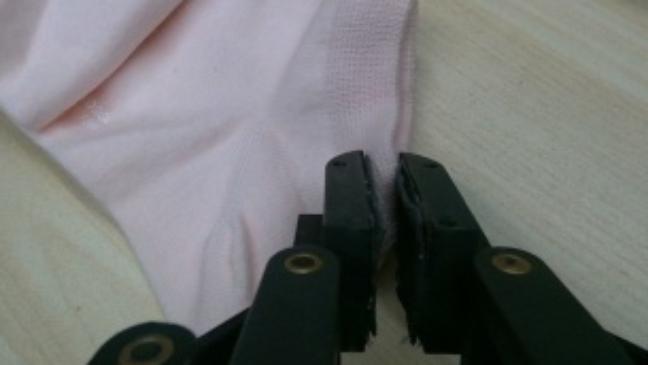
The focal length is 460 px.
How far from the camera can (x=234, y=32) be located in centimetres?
13.0

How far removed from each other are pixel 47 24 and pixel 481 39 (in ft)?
0.389

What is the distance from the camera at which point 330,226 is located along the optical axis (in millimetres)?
73

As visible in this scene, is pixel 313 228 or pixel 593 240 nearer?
pixel 313 228

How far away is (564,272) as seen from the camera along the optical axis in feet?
0.345

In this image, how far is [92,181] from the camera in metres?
0.124

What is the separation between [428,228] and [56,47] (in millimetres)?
110

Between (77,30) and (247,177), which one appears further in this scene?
(77,30)

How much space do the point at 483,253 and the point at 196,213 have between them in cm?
7.2

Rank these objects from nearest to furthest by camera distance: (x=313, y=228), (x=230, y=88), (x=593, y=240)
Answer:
(x=313, y=228), (x=593, y=240), (x=230, y=88)

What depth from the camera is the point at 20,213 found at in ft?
0.422

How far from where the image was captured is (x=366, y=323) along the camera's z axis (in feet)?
0.251

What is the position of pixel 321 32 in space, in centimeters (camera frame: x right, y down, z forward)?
(0.0, -3.1, 9.5)

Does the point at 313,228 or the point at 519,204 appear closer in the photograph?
the point at 313,228

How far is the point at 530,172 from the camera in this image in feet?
0.370

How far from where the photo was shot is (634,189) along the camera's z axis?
0.108 m

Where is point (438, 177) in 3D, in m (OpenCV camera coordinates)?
(0.021, -0.001, 0.085)

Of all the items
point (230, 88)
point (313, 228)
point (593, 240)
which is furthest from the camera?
point (230, 88)

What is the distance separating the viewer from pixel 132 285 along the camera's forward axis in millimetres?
118

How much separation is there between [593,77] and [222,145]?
0.321ft

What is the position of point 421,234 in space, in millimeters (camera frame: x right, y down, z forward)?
(16, 8, 74)

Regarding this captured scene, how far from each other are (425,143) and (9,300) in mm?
114

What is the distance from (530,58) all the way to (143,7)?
10.6 centimetres
